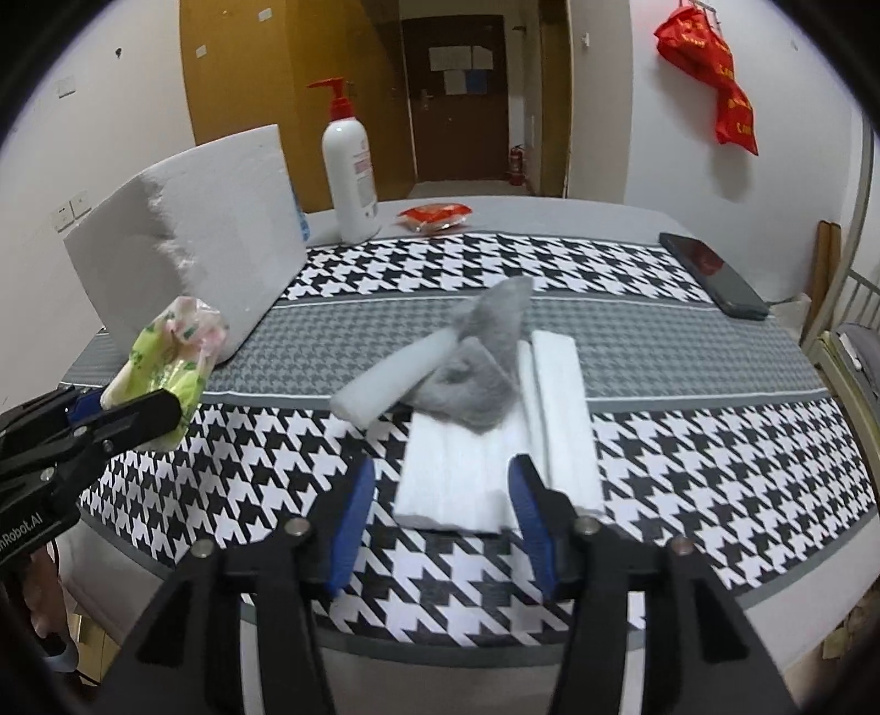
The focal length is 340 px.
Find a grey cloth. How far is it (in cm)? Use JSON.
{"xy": [472, 390], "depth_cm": 16.2}
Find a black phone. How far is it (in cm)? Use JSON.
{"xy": [713, 276], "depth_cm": 25.5}
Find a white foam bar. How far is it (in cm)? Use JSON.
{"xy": [572, 465], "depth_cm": 14.1}
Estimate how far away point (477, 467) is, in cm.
15.6
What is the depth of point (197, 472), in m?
0.158
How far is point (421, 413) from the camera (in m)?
0.175
